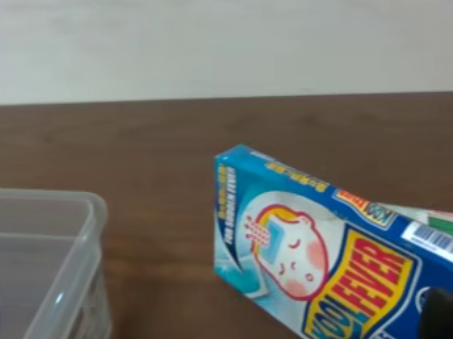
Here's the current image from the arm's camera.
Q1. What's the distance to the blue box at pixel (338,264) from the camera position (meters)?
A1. Somewhere near 0.230m.

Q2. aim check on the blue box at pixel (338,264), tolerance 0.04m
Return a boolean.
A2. false

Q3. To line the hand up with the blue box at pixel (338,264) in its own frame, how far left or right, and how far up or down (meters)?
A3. Shift 0.070m to the right and 0.074m down.

